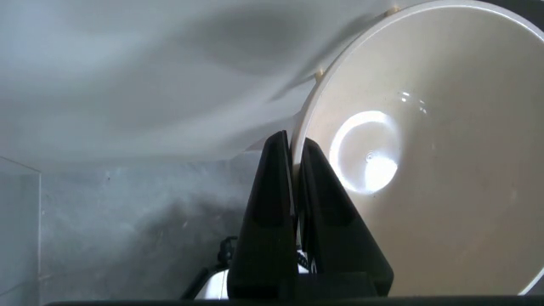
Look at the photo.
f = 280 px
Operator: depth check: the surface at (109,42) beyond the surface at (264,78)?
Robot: No
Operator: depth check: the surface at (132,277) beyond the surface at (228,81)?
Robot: Yes
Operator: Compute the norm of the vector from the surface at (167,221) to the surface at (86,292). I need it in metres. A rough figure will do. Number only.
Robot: 0.24
